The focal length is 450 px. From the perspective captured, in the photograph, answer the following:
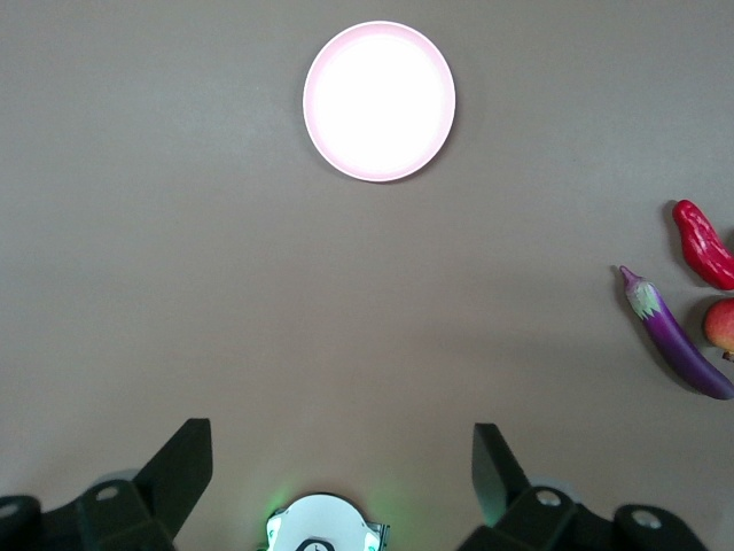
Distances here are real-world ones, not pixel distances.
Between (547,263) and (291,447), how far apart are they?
1.591 ft

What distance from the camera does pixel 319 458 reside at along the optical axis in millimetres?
714

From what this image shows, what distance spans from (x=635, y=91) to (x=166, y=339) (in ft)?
2.473

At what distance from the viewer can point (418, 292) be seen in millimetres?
648

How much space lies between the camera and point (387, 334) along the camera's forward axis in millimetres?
664

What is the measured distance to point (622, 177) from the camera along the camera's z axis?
599 mm

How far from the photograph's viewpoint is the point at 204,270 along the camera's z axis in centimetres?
66.2

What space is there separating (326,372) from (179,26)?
527 mm

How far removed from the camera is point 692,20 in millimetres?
556

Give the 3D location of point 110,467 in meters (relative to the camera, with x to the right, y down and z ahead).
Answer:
(-0.438, 0.316, 0.743)

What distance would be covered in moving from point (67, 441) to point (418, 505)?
594 mm

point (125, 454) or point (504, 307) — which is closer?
point (504, 307)

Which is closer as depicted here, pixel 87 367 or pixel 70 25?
pixel 70 25

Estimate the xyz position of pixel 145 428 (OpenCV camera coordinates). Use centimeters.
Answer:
(-37.0, 24.3, 72.4)

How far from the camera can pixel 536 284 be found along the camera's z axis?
0.635 meters

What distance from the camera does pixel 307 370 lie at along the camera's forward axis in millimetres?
684

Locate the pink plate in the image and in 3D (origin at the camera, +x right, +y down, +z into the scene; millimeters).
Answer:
(377, 101), at (10, -239, 594)

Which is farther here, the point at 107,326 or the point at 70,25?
the point at 107,326
